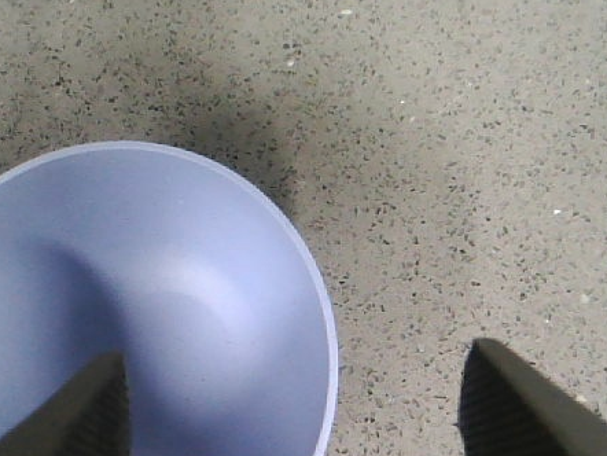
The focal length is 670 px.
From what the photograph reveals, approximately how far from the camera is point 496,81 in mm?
306

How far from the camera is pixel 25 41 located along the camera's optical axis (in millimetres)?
323

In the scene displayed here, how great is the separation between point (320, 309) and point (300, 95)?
0.124 metres

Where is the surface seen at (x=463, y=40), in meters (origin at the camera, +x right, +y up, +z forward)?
(0.074, 0.087, 0.311)

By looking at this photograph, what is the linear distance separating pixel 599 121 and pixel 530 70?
3.7 centimetres

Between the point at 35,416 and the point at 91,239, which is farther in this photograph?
the point at 91,239

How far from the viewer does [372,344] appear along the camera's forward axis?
282 mm

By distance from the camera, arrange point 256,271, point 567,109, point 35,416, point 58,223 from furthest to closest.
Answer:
point 567,109 > point 256,271 > point 58,223 > point 35,416

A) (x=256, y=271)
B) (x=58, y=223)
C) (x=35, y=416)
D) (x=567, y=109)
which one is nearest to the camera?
(x=35, y=416)

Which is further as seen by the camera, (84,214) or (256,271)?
(256,271)

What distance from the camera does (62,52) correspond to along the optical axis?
1.053 feet

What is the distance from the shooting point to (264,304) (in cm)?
27.1

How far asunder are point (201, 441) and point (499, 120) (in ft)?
0.614

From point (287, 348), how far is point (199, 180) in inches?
2.93

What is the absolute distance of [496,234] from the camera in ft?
0.950

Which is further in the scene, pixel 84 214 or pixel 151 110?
pixel 151 110

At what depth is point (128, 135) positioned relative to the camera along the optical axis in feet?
1.016

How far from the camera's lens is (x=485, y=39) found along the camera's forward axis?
311 millimetres

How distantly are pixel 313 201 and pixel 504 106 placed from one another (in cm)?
9.6

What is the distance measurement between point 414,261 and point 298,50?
0.113 meters

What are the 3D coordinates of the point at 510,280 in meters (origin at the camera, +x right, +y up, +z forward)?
(0.087, -0.022, 0.285)

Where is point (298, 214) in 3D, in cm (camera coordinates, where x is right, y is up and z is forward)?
(-0.2, 0.6, 29.6)

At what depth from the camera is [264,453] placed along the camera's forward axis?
0.832 feet
